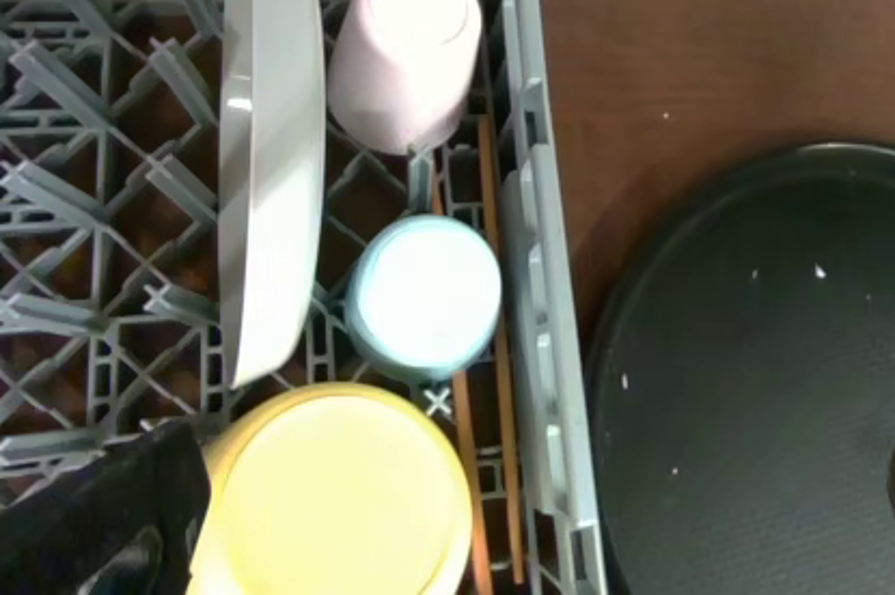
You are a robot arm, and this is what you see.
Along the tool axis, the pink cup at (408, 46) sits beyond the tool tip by 9.2 inches.
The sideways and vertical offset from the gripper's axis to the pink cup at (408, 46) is 2.5 inches to the left and 0.1 inches up.
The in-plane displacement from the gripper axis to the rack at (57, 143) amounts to 10.0 inches to the left and 2.2 inches down.
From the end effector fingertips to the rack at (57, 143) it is 14.6 inches.
